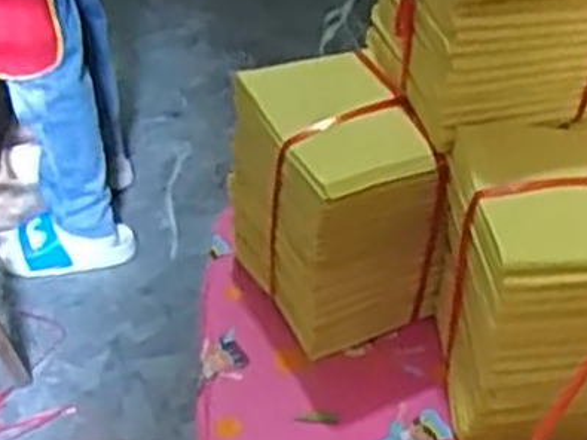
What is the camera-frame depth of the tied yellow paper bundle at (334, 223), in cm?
67.8
